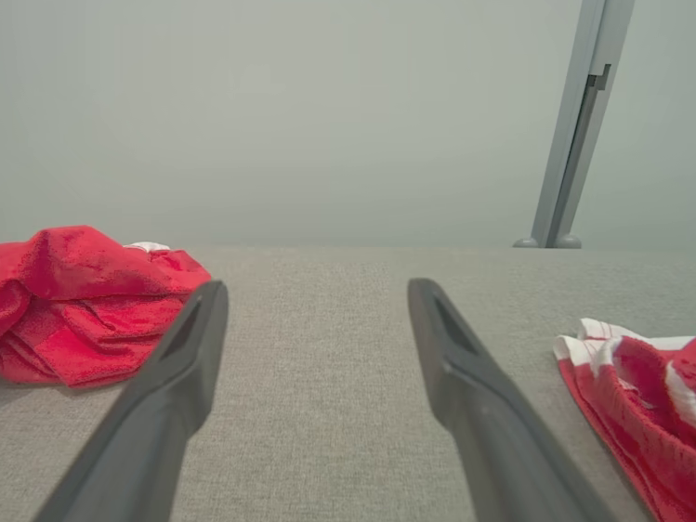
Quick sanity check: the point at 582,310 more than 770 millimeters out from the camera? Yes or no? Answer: No
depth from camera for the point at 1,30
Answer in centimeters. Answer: 57.9 centimeters
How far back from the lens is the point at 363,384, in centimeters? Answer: 26.3 centimeters
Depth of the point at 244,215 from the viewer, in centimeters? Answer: 71.3 centimeters
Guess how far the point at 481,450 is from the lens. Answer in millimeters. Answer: 70 millimeters
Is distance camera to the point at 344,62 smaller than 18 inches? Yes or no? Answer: No
